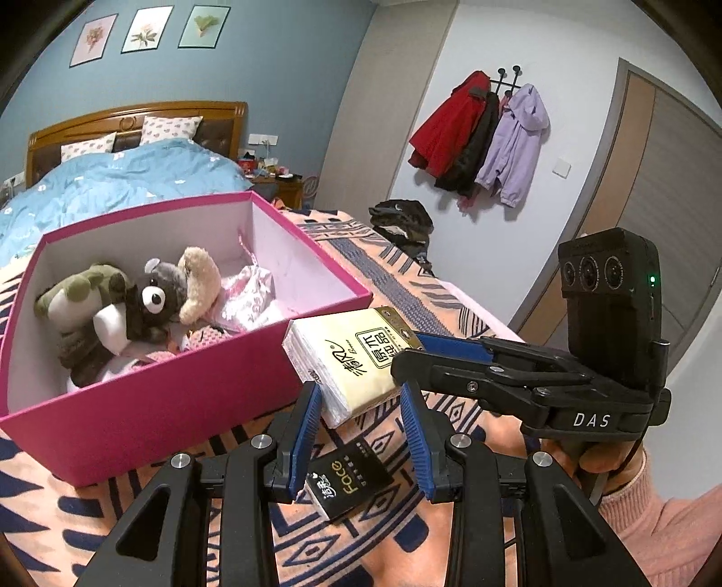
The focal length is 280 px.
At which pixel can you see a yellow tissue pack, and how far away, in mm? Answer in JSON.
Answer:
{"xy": [349, 360], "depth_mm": 124}

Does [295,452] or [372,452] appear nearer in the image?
[295,452]

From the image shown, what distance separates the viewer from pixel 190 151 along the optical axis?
1.140m

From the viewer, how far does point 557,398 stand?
86 mm

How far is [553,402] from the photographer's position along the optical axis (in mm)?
86

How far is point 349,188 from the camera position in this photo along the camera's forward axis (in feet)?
6.699

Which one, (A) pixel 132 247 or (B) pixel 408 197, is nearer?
(A) pixel 132 247

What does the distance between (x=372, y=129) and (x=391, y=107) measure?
23.4 centimetres

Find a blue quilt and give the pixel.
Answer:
(113, 181)

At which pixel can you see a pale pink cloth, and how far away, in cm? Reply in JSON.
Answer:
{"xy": [253, 298], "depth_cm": 27.4}

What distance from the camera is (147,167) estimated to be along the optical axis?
3.079ft

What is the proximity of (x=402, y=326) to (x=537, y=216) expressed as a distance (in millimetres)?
1382

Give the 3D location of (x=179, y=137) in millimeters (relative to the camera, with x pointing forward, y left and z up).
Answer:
(1134, 1103, 1090)

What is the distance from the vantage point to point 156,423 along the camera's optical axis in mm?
130

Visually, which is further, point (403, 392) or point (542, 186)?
point (542, 186)

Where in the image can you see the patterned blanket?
(451, 294)

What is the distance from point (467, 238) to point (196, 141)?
187.5cm

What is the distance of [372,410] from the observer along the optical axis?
0.255 m

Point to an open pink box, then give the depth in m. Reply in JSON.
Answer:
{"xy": [157, 406], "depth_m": 0.123}

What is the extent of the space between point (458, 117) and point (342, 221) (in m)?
1.140

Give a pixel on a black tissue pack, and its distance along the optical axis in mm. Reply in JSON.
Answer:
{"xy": [345, 479], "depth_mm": 178}

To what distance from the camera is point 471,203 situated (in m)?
1.373

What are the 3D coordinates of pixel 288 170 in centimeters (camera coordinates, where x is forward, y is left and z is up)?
(206.5, 63.2, 126.1)
